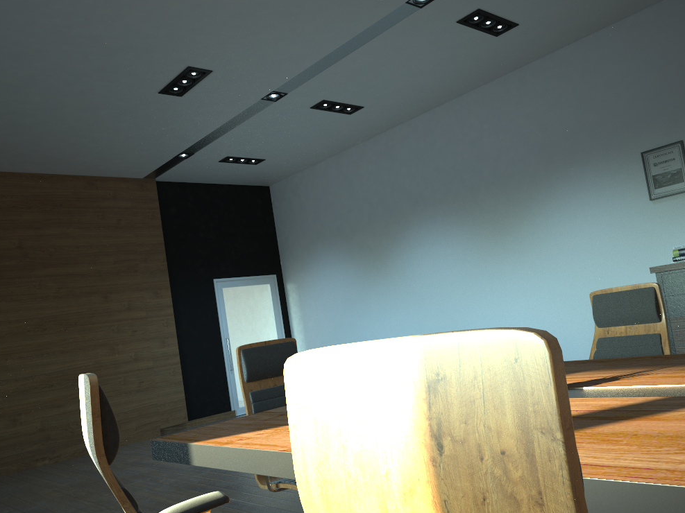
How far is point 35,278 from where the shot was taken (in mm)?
7849

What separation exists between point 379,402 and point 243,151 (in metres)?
8.15

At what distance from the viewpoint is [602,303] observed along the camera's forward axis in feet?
10.9

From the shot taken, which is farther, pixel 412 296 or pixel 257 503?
pixel 412 296

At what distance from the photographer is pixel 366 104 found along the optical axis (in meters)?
7.45

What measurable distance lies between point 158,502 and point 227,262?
215 inches

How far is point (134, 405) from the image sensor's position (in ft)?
27.4

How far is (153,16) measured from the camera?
4.83 m

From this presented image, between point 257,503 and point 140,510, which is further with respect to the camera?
point 257,503

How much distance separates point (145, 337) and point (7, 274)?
76.2 inches

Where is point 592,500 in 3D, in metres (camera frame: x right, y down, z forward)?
(0.46, 0.45, 1.11)

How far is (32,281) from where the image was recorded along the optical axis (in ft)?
25.7

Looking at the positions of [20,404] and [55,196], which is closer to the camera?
[20,404]

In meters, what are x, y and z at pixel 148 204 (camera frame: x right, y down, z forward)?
(-2.84, -0.75, 9.06)

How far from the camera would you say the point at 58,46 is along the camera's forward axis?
505 centimetres

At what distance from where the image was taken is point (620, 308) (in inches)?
128

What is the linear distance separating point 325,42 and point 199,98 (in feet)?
5.26

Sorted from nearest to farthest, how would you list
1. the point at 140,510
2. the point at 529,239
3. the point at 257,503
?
the point at 140,510 → the point at 257,503 → the point at 529,239

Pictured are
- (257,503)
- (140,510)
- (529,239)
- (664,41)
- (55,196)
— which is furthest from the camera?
(55,196)

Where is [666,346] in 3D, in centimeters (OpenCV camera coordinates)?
(161, 45, 303)

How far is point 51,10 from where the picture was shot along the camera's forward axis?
4.53 metres

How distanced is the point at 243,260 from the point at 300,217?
117 centimetres

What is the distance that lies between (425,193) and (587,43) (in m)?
2.62
